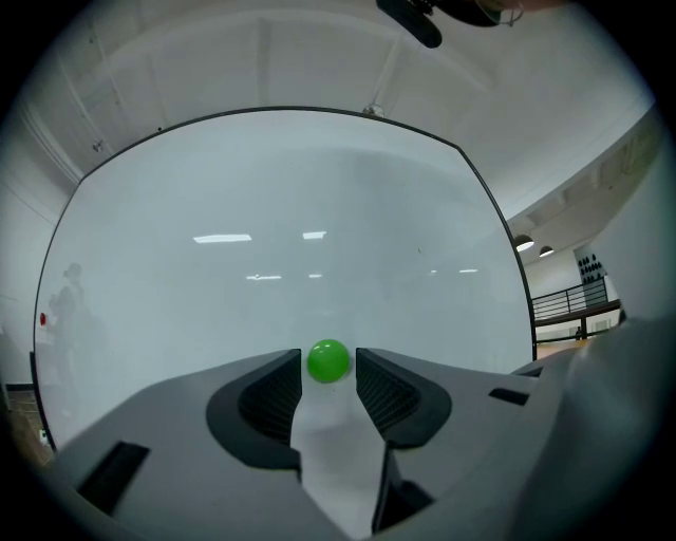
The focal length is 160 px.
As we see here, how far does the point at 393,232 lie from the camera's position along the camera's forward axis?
0.15m

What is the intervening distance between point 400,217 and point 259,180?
0.504 feet

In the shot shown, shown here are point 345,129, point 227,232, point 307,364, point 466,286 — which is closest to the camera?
point 307,364

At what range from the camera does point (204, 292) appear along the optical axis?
0.10 m

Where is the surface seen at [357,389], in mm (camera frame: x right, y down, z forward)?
(15, 87, 101)

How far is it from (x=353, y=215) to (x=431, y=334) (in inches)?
5.15

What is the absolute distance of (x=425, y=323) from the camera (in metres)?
0.12

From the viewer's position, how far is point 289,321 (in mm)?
108

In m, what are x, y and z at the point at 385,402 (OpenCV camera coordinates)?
(0.025, 0.068, 0.067)

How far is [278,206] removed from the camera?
0.447 ft

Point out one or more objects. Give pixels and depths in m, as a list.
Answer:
- green magnet (329,360): 0.095 m

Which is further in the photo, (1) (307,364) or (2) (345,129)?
(2) (345,129)

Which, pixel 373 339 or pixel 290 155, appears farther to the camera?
pixel 290 155

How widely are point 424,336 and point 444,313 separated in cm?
3.3

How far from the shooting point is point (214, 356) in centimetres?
8.9

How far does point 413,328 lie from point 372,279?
5.4cm

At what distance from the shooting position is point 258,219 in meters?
0.13

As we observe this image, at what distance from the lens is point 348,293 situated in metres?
0.12
